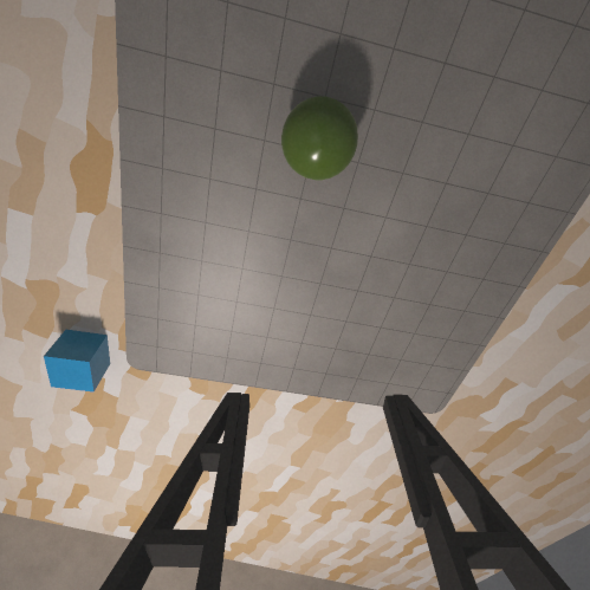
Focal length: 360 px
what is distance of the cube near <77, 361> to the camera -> Roughly 25cm from the viewpoint.
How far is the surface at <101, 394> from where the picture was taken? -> The camera is 32cm from the surface at <101, 394>.
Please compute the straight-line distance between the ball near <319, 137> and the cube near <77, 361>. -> Roughly 22cm in a straight line.
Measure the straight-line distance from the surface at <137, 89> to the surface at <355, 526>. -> It's about 50cm.
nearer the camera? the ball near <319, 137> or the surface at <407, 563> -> It looks like the ball near <319, 137> is nearer.
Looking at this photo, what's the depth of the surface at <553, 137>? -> The depth is 21cm.
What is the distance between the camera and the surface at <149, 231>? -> Maybe 24cm.
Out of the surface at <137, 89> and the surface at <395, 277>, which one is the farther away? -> The surface at <395, 277> is deeper.
